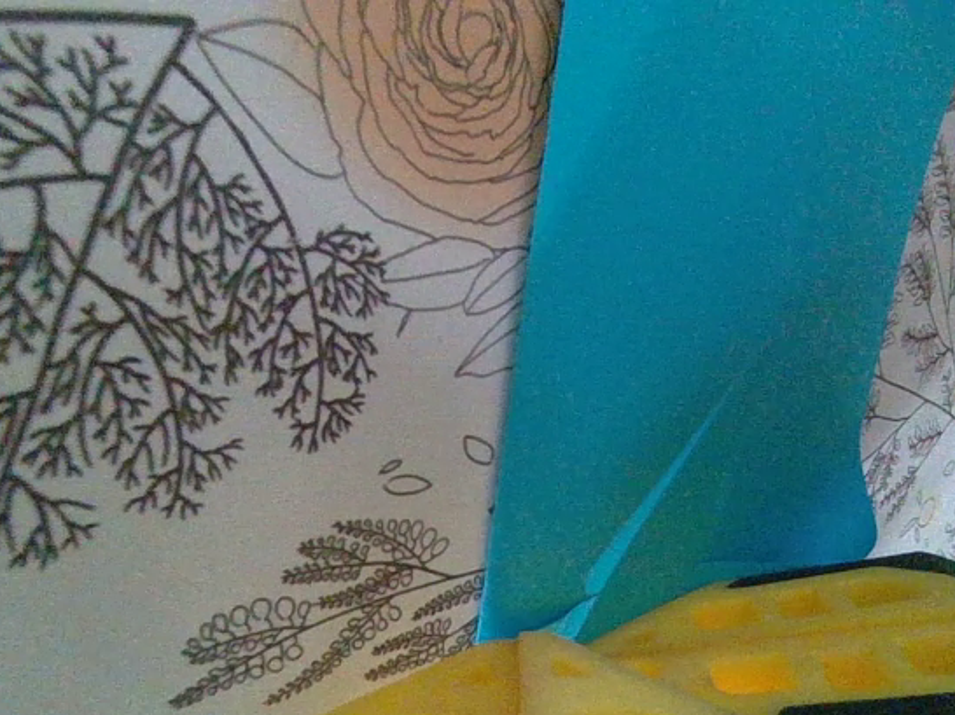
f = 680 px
Operator: Sideways and up-down adjustment to point the claw at the fern-print table cover at [231, 263]?
A: left 2.7 centimetres; up 5.8 centimetres
B: right 2.7 centimetres; down 5.8 centimetres
C: left 2.7 centimetres; down 5.8 centimetres
D: right 2.7 centimetres; up 5.8 centimetres
Robot: A
Operator: Sideways and up-down adjustment to point the claw at the teal paper sheet at [740, 144]?
A: left 3.1 centimetres; down 6.5 centimetres
B: right 3.1 centimetres; up 6.5 centimetres
C: left 3.1 centimetres; up 6.5 centimetres
D: right 3.1 centimetres; down 6.5 centimetres
Robot: B
Operator: What's the forward offset of the teal paper sheet at [740, 144] from the fingertips along the tool axis?
A: 2.0 centimetres
B: 3.5 centimetres
Robot: B
